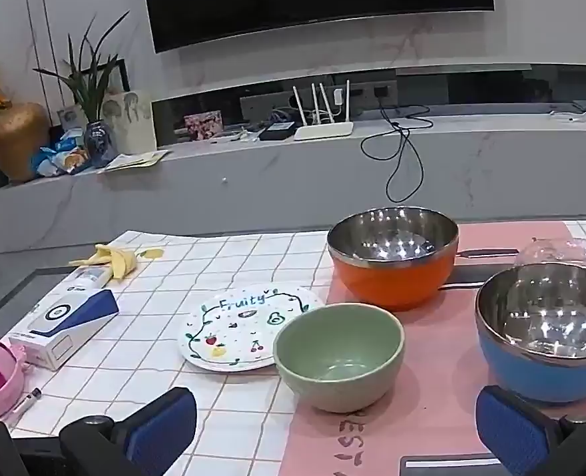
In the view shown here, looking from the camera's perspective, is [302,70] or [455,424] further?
[302,70]

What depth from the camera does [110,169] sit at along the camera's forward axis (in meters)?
1.753

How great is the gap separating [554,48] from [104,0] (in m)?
1.710

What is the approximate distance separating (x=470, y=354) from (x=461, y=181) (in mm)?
1223

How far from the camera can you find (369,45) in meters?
1.639

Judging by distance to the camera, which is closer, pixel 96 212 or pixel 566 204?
pixel 566 204

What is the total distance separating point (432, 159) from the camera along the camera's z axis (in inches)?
59.08

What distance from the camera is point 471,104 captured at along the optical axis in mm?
1667

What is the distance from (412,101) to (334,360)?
150.2 centimetres

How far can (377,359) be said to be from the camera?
374 mm

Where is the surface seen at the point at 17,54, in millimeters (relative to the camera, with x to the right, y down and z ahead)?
(-1271, -855, 1918)

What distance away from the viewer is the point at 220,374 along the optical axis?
0.420 meters

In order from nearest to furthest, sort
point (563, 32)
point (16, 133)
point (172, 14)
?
point (563, 32) → point (172, 14) → point (16, 133)

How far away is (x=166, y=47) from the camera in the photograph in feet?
5.546

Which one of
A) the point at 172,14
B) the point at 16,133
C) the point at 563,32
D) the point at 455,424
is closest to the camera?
the point at 455,424

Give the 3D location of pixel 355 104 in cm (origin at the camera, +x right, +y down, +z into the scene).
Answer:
(21.3, -47.1, 170.0)

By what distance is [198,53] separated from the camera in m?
1.772

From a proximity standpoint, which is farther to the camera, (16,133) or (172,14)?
(16,133)

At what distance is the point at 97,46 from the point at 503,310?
6.164 feet

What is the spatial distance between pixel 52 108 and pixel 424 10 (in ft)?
5.229

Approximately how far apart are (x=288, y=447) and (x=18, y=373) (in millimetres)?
285

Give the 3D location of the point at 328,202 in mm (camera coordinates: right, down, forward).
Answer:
(116, -119, 1631)

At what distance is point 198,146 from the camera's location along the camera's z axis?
5.877 ft
